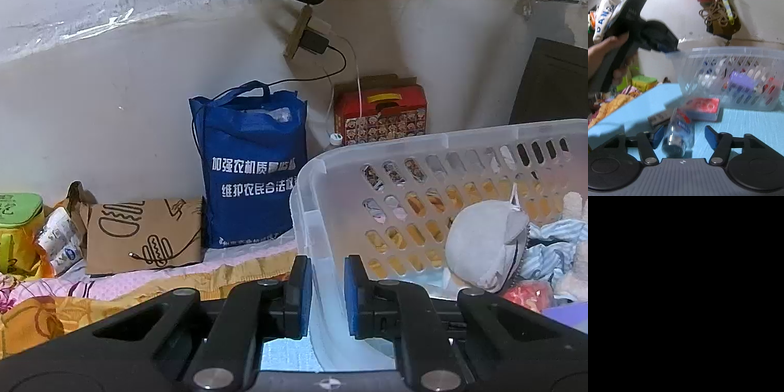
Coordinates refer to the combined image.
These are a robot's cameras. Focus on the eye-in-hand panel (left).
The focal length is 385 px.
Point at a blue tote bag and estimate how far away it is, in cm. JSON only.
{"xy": [248, 172], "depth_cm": 83.8}
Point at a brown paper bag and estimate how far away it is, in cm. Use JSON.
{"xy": [139, 233], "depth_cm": 86.0}
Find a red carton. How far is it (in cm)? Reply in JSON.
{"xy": [380, 114], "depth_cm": 102.3}
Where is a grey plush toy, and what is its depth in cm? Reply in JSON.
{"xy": [486, 244], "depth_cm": 23.5}
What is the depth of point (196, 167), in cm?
95.2
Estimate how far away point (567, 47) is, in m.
1.028
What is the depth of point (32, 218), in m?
0.718
